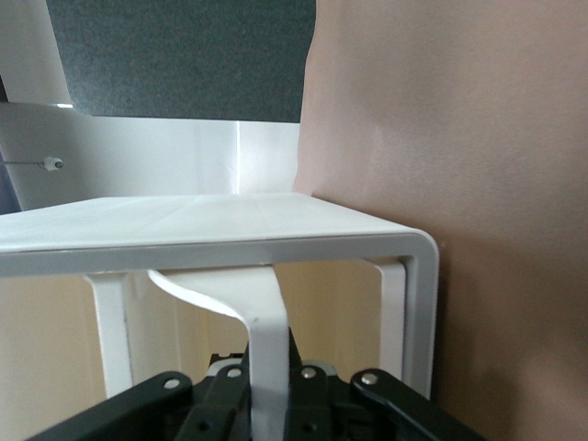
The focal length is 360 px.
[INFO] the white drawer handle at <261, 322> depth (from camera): 115 mm
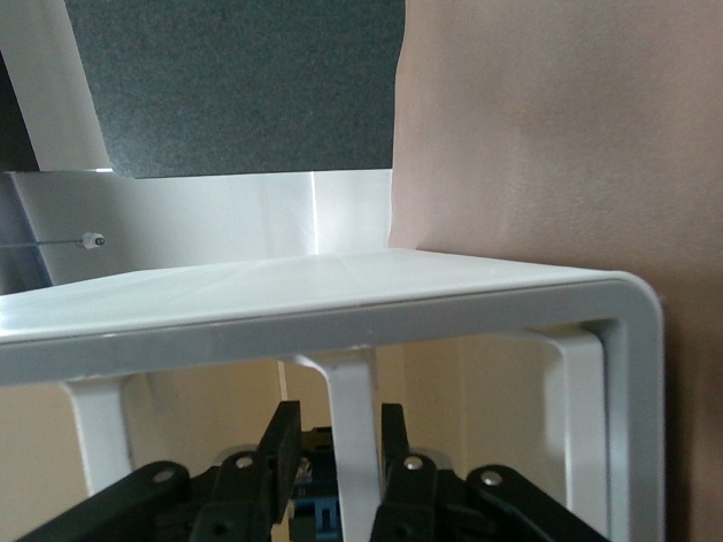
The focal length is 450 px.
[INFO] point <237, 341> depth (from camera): 110 mm
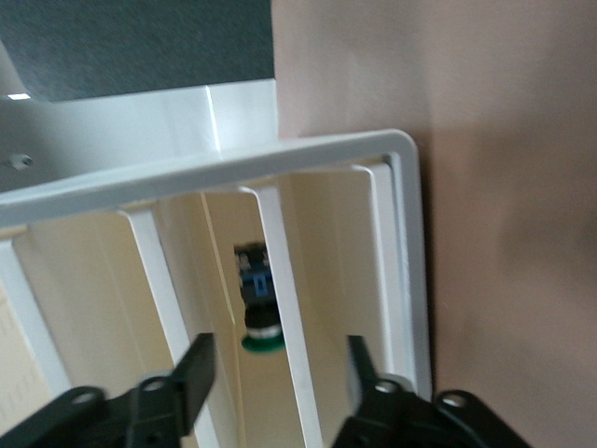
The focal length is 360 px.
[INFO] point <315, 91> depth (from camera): 395 mm
